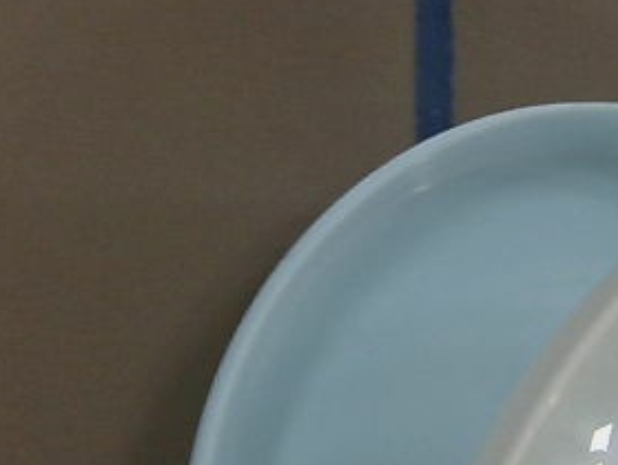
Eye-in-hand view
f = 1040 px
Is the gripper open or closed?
The gripper can't be seen in this photo, so I can't tell.
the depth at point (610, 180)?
23.5 cm
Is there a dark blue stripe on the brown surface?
Yes, there is.
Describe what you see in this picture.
A light blue plate sits on a brown surface with a dark blue stripe, and part of a shiny grayish-white dish shows at the lower right.
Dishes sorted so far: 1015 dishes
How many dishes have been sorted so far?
So far, 1015 dishes have been sorted.
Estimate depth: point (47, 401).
21.3 cm
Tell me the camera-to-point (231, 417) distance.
21.2 cm
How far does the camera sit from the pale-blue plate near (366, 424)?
22.8 cm
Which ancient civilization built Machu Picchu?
The Inca.
